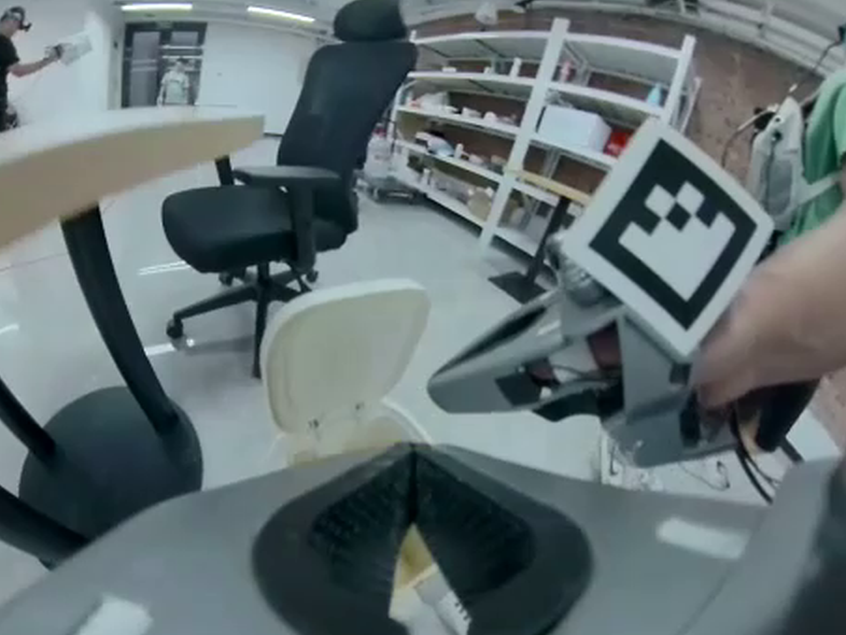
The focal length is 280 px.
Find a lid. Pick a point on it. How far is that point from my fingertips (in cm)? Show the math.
Where the fingertips would meet: at (420, 433), depth ≈ 11.0 cm
Lid: at (337, 350), depth ≈ 27.2 cm
Forward = object depth − fingertip depth = 27.2 − 11.0 = 16.2 cm
Right of the fingertips ≈ -7.1 cm
Down from the fingertips ≈ -0.8 cm
Total distance = √(forward² + right² + down²) = √(16.2² + (-7.1)² + (-0.8)²) = 17.7 cm
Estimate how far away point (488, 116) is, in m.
2.141
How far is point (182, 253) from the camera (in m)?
0.563
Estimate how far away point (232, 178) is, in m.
0.879
